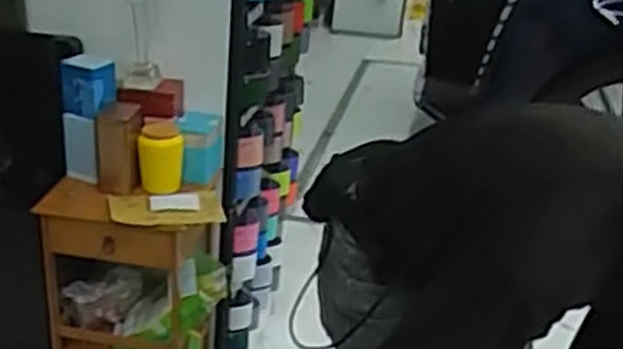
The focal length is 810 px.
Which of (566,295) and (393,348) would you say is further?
(393,348)

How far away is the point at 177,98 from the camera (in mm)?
1791

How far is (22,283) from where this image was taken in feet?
6.104

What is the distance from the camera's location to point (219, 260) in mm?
1883

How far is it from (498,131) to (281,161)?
1.139m

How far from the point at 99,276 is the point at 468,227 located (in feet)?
3.366

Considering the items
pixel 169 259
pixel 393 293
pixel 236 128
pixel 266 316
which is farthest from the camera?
pixel 266 316

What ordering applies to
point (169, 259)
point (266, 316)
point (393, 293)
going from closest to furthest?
point (393, 293) → point (169, 259) → point (266, 316)

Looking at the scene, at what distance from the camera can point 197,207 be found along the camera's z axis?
1.691 metres

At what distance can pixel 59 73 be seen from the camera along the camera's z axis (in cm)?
173.4

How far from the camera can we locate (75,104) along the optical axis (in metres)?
1.695

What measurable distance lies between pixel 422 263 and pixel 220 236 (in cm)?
76.6

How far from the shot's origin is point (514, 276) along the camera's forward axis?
39.39 inches

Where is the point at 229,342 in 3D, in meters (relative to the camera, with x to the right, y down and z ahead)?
(-0.218, 0.451, 2.149)

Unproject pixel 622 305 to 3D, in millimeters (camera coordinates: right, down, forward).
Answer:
(415, 181, 1171)

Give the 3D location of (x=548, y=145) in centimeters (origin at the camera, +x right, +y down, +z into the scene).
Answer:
(29.1, -3.2, 108.5)

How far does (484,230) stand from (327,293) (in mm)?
286

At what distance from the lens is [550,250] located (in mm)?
986

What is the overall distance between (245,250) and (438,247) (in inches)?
38.12

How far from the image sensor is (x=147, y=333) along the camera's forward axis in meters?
1.751

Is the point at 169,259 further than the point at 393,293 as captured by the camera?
Yes

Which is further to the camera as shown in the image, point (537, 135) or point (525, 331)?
point (537, 135)

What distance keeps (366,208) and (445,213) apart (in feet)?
0.525
